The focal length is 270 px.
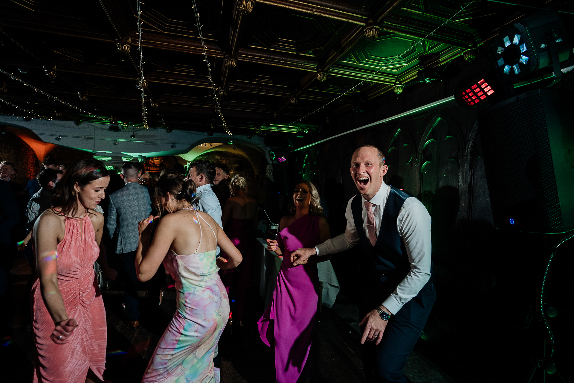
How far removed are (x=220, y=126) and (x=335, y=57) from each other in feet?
16.0

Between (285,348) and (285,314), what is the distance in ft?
0.79

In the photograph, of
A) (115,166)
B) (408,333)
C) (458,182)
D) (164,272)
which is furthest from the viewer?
(115,166)

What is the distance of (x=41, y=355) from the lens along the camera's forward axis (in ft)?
4.83

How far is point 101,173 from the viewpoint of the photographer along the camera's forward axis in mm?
1722

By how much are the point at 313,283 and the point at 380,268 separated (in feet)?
2.25

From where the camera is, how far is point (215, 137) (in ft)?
27.1

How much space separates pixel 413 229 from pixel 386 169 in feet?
1.50

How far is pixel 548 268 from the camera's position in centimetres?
157

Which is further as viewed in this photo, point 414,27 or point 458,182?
point 458,182

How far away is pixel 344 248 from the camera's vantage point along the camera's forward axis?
209 cm

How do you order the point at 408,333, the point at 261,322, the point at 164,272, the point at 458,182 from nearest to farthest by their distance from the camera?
the point at 408,333
the point at 261,322
the point at 458,182
the point at 164,272

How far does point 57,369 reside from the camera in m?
1.48

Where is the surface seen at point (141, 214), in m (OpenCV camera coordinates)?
(-1.73, 0.28, 3.19)

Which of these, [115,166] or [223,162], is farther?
[223,162]

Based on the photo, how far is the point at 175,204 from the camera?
1.72 metres

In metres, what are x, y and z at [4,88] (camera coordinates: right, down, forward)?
(-5.20, -1.90, 4.94)

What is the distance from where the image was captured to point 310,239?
7.84 feet

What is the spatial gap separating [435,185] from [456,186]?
1.03ft

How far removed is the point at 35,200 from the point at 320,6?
3.61 m

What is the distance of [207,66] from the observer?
358cm

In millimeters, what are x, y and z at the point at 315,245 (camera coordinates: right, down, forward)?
(248, 476, 2355)
